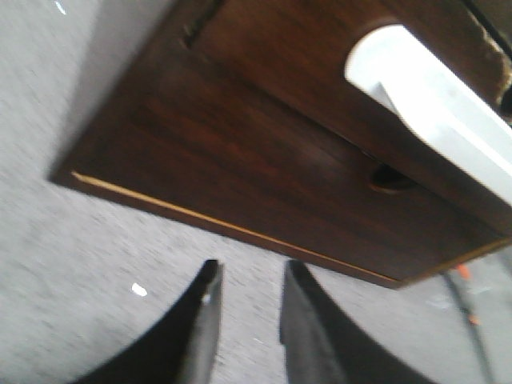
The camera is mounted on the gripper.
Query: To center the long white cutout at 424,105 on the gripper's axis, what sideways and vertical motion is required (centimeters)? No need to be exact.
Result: Move the gripper 7 centimeters to the right and 4 centimeters up.
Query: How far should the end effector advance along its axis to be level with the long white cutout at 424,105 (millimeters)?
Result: Estimated 72 millimeters.
